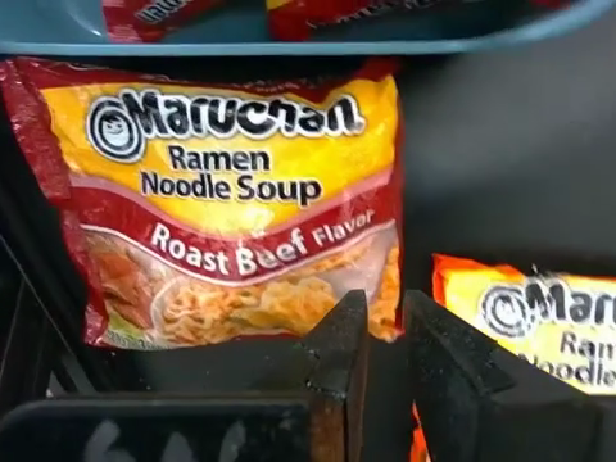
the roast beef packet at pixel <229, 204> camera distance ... 156 mm
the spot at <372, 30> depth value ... 165 mm
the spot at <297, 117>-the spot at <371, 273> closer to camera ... The spot at <297, 117>
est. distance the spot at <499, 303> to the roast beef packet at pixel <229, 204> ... 110 mm
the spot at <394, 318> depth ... 173 mm
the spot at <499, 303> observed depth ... 156 mm
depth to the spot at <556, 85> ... 161 mm
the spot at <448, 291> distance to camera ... 163 mm
